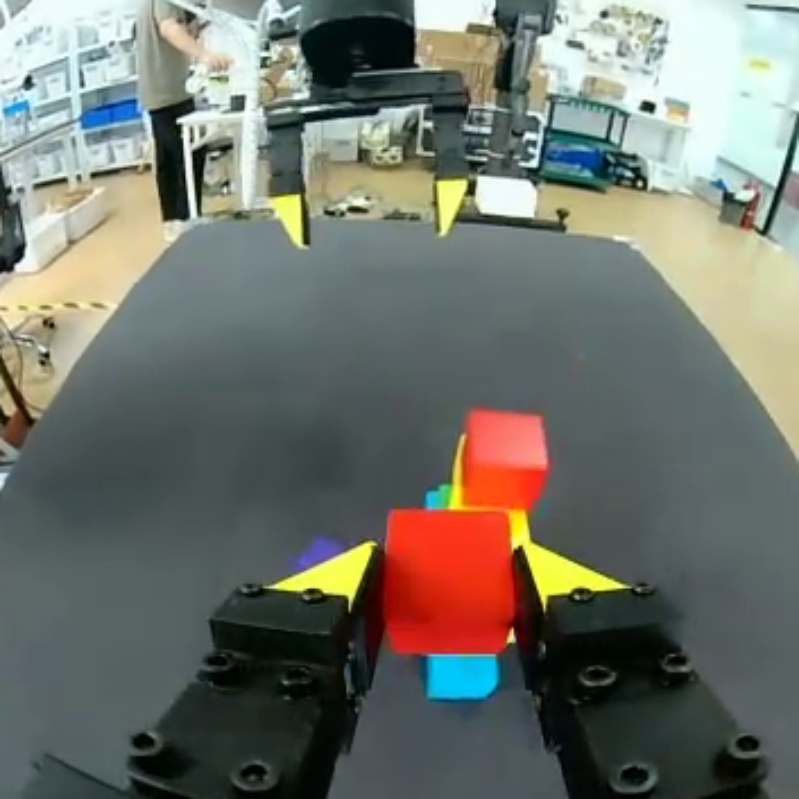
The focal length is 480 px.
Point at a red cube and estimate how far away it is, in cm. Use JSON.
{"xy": [503, 458], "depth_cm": 17.9}
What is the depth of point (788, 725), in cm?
17.8
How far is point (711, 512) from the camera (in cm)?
31.2
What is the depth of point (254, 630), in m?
0.063
